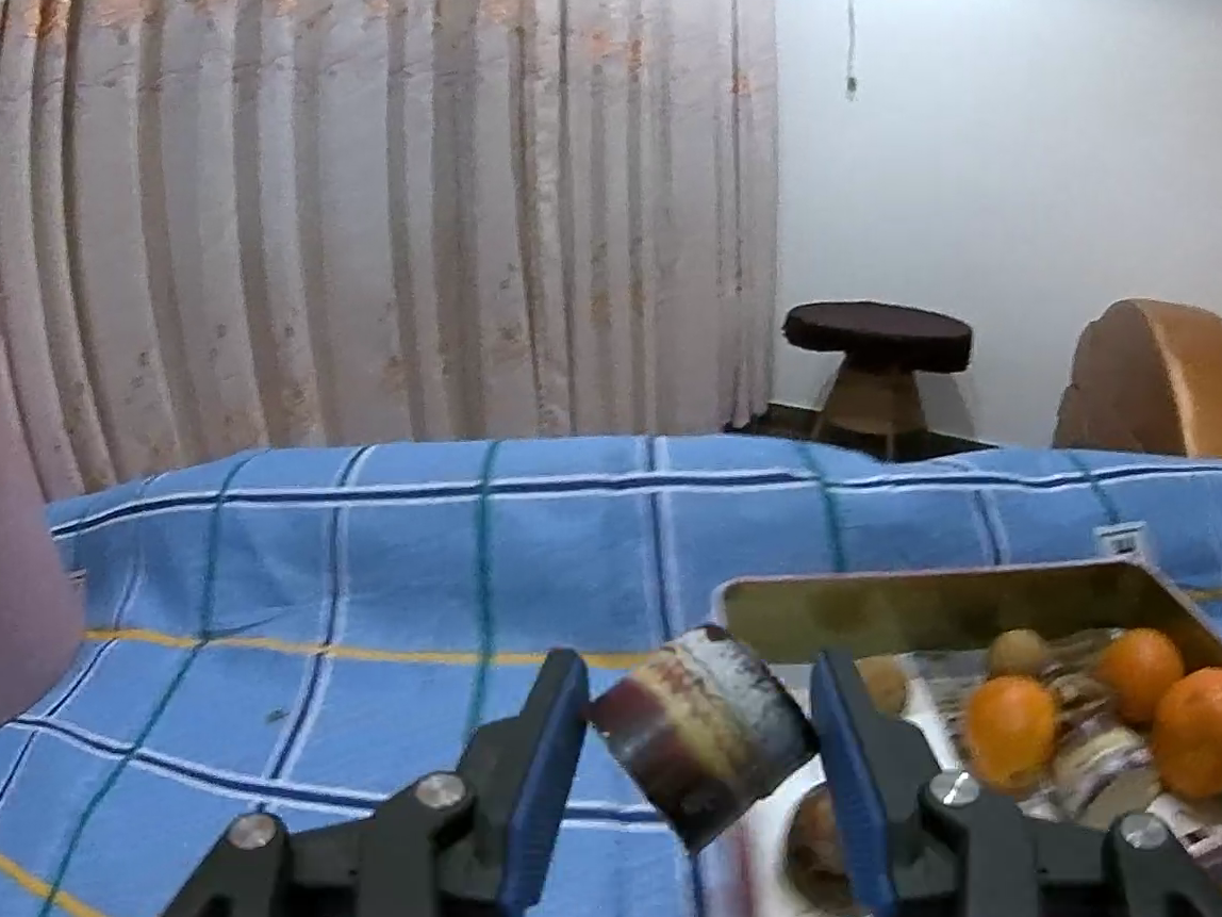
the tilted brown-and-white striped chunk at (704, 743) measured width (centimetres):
3
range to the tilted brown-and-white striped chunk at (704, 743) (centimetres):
10
